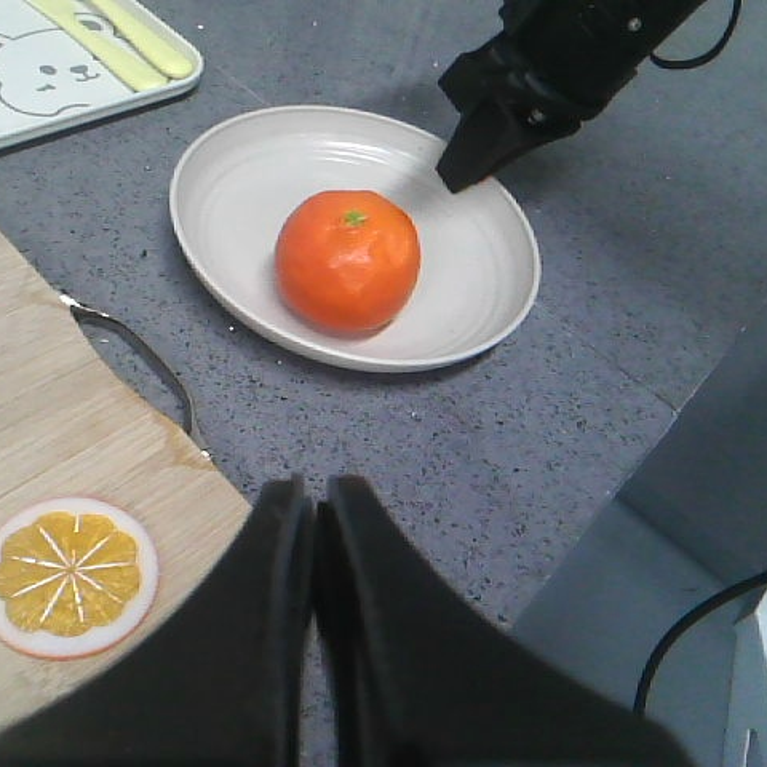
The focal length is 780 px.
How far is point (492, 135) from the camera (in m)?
0.436
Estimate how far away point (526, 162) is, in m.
0.539
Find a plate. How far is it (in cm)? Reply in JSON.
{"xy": [258, 163], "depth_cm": 45.2}
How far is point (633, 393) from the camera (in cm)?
41.0
